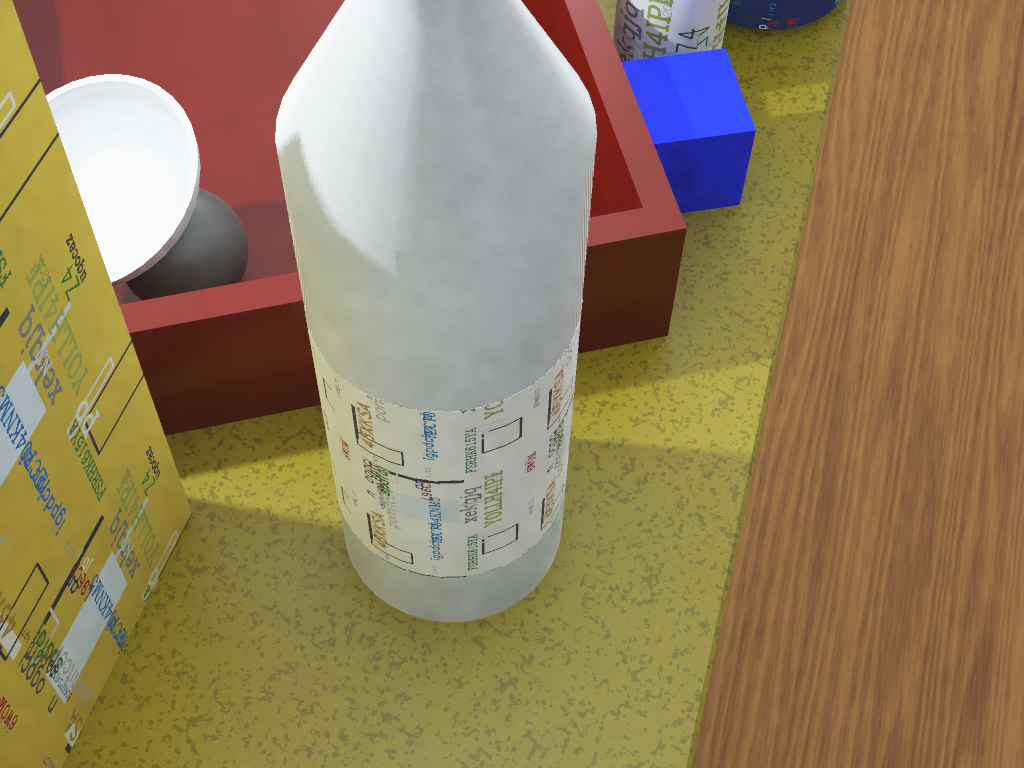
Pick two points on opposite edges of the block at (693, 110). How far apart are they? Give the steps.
Physical size ≈ 7.3 cm
Opposite edges: (673, 55), (729, 205)
Apparent size = √((729 - 673)² + (205 - 55)²) = 160 px
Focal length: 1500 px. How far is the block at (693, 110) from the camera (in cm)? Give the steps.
Distance from the camera = focal length · physical size / apparent size = 1500 · 7.3 / 160 = 68.4 cm
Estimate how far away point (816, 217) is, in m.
1.591
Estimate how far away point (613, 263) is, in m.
0.603
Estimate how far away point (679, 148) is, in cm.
65.7
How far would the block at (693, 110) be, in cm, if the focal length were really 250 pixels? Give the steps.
Distance from the camera = focal length · physical size / apparent size = 250 · 7.3 / 160 = 11.4 cm
